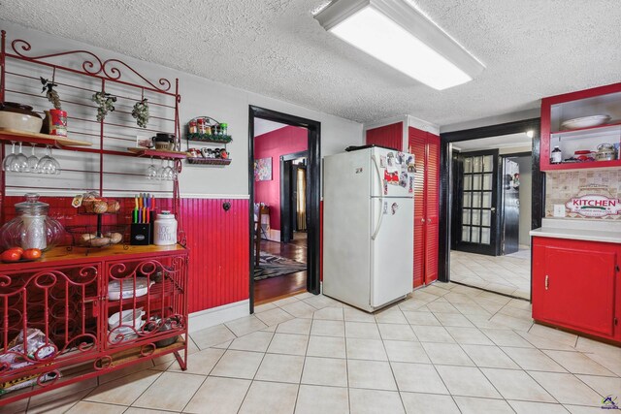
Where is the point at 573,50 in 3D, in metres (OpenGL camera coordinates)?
(1.81, 1.08, -1.88)

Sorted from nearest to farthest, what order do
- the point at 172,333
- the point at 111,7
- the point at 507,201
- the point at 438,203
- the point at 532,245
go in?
1. the point at 111,7
2. the point at 172,333
3. the point at 532,245
4. the point at 438,203
5. the point at 507,201

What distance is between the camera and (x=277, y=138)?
6.09m

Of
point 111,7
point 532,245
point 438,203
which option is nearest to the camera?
point 111,7

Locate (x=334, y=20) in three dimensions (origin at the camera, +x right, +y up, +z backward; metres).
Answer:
(0.12, 0.97, -1.42)

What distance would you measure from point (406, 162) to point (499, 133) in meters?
1.35

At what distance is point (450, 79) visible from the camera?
215cm

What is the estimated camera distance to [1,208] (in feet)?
5.37

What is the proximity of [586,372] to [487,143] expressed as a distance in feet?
15.1

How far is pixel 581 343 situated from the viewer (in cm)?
224

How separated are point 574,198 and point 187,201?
381 cm

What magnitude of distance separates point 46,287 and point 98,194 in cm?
75

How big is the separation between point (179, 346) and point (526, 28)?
117 inches

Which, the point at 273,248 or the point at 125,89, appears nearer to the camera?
the point at 125,89

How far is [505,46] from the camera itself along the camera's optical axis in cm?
184

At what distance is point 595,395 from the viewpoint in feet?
5.37

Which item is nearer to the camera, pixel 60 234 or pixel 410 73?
pixel 60 234

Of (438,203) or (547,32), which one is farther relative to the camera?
(438,203)

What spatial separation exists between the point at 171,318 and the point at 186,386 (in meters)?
0.43

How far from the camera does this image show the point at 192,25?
1668 mm

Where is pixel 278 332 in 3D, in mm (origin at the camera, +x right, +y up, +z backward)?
(-278, -1105, -2412)

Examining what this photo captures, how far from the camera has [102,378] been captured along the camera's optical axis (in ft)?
5.82

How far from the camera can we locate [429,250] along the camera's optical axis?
3.77 meters
